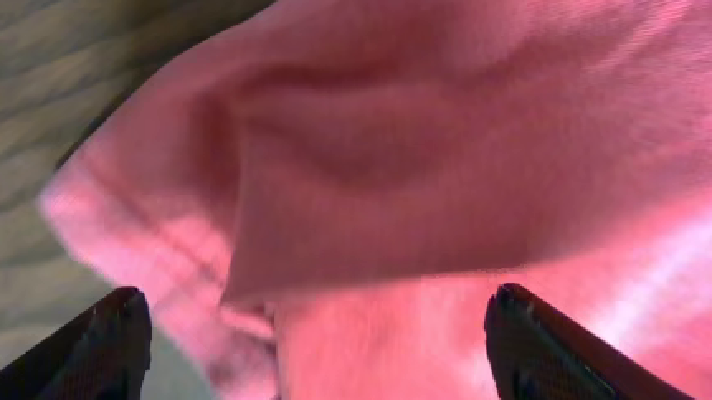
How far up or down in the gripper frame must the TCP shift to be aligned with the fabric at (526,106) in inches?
1.0in up
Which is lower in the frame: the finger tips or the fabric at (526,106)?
the finger tips
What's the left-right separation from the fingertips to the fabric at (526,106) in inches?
1.7in to the right
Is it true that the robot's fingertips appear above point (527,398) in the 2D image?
yes
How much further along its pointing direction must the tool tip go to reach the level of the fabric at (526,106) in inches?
1.3in
